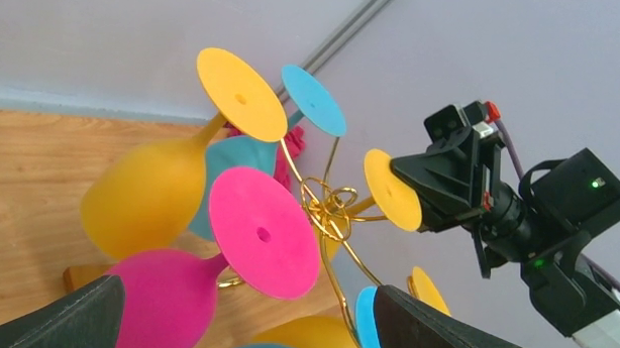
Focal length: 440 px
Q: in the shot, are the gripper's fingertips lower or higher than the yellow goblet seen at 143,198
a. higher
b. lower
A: b
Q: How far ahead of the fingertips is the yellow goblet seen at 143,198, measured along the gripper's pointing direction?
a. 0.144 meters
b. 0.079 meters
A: a
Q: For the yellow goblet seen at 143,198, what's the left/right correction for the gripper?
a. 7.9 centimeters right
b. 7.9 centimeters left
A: b
